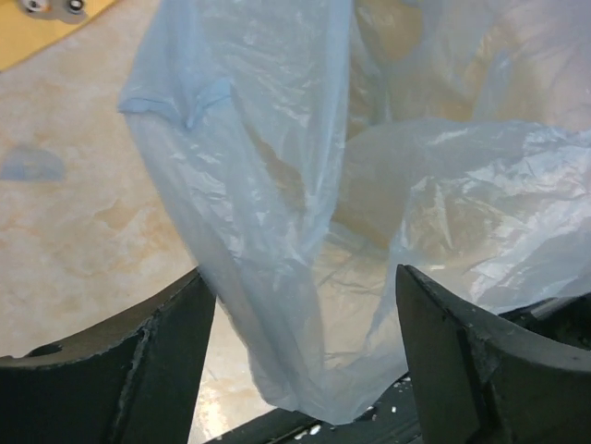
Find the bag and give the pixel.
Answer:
[276, 185]

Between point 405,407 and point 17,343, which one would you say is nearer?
point 17,343

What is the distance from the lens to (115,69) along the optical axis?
0.449 metres

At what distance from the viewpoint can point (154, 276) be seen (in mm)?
413

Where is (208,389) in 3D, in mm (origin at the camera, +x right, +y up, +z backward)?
(-88, -169, -403)

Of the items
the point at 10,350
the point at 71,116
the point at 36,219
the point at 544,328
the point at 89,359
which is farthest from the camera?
the point at 544,328

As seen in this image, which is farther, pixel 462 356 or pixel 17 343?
pixel 17 343

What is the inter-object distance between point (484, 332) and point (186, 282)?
83 mm

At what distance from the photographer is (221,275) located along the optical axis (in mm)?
137

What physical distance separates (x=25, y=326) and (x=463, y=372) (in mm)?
411

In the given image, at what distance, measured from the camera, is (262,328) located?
0.142 m

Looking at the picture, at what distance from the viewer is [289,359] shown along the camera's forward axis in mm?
146

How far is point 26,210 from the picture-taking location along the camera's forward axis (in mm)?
393

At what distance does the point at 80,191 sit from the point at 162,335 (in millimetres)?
372

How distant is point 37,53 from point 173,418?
0.467 metres

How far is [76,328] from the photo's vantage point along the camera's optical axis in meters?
0.383

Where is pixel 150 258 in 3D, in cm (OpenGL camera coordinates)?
(-15.0, -3.8, -41.5)

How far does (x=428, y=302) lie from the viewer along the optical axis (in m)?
0.111
